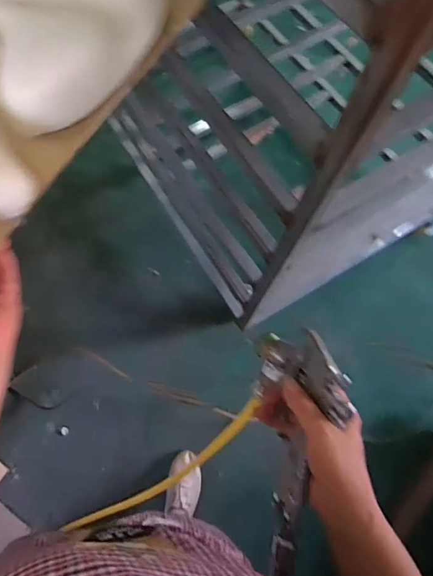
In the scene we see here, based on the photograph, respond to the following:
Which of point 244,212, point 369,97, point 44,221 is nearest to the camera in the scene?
point 369,97

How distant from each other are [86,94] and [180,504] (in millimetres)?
1076

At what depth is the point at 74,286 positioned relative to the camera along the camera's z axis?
129.2 cm

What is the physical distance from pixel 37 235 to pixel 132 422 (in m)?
0.636

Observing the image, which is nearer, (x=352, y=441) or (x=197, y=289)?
(x=352, y=441)

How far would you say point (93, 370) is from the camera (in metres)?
1.299

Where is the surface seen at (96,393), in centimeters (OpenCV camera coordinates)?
(-36.7, 31.7, 129.4)

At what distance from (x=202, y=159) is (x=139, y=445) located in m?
0.872

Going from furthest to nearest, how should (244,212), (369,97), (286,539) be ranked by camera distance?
(244,212)
(286,539)
(369,97)

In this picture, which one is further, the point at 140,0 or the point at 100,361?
the point at 100,361

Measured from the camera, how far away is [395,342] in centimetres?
152.9

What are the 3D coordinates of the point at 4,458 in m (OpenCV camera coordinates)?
(-0.597, 0.475, 1.189)

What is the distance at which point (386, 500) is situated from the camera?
4.030 feet

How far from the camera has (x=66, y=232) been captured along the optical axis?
4.157 feet

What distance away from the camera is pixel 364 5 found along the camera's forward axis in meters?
0.334

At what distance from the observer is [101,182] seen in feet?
4.346

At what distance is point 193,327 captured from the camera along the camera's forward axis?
136.4 cm

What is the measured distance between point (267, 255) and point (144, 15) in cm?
48.5

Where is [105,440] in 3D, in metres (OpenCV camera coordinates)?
(-0.335, 0.449, 1.288)

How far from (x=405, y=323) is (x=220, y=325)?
2.115ft

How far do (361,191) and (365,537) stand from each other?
48.6 cm

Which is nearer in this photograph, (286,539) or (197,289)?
(286,539)

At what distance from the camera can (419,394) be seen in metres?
1.410
